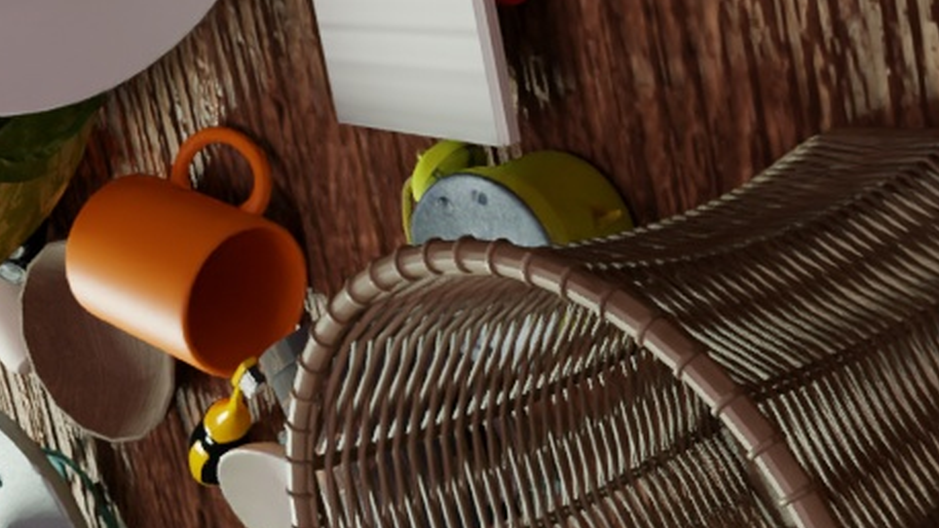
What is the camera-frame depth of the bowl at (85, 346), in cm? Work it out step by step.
Edges: (27, 271), (164, 419)
Real size across the view ≈ 11.1 cm
Size in pixels = √((164 − 27)² + (419 − 271)²) = 202 px
Focal length ≈ 1890 px
Depth = focal length × real size ÷ size in pixels = 1890 × 11.1 ÷ 202 = 103.9 cm
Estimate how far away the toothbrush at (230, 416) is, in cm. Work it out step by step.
Edges: (261, 372), (191, 478)
Real size across the view ≈ 6.3 cm
Size in pixels = √((261 − 191)² + (478 − 372)²) = 127 px
Depth = focal length × real size ÷ size in pixels = 1890 × 6.3 ÷ 127 = 93.8 cm
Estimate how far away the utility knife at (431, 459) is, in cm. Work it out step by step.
Edges: (312, 468), (535, 452)
Real size across the view ≈ 10.4 cm
Size in pixels = √((535 − 312)² + (468 − 452)²) = 224 px
Depth = focal length × real size ÷ size in pixels = 1890 × 10.4 ÷ 224 = 87.8 cm
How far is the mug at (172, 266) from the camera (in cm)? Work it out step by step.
Edges: (70, 290), (272, 175)
Real size across the view ≈ 11.3 cm
Size in pixels = √((272 − 70)² + (290 − 175)²) = 232 px
Depth = focal length × real size ÷ size in pixels = 1890 × 11.3 ÷ 232 = 92.1 cm
